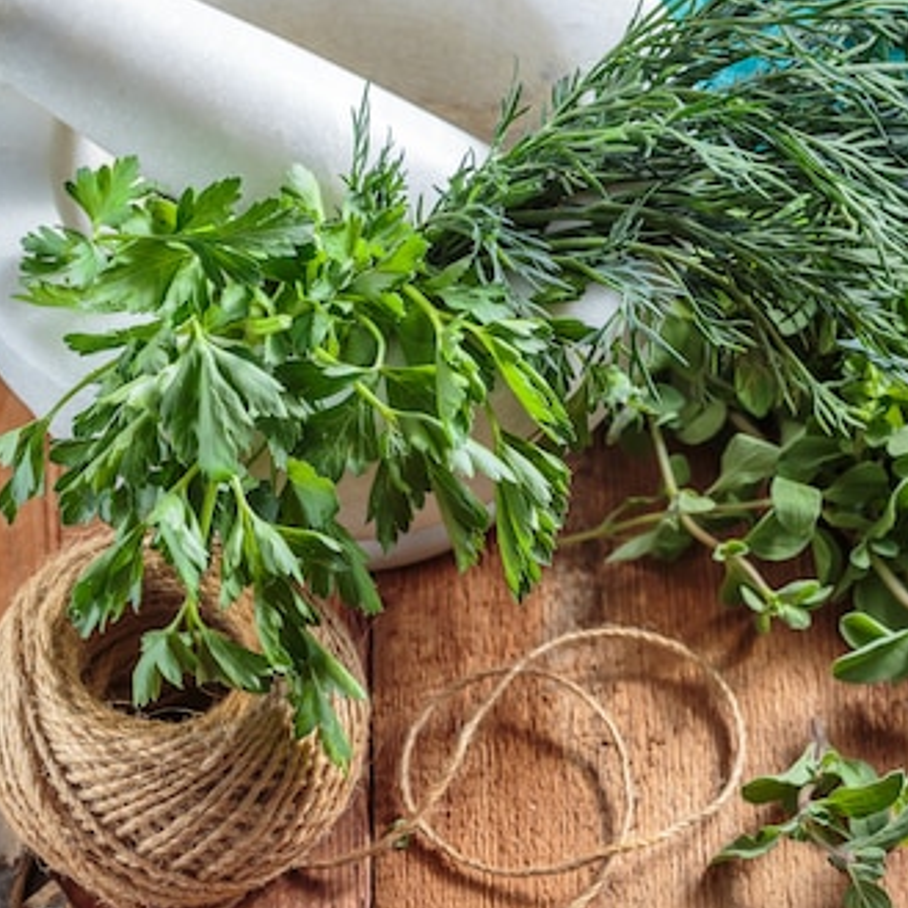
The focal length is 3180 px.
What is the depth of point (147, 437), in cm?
59.5
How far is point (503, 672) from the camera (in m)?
0.697
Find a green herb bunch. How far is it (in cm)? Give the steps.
Position in the image: (282, 415)
Edges: (28, 299), (564, 492)
Span in pixels = sqrt((564 - 28)**2 + (492 - 299)**2) = 570 px
True span ~ 10.8 cm
Distance from the camera = focal length * true span / span in pixels = 3180 * 10.8 / 570 = 60.3 cm
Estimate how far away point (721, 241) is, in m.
0.649
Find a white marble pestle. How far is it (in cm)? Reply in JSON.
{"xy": [131, 48], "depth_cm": 65.1}
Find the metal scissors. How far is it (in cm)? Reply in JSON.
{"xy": [31, 892], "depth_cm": 66.1}
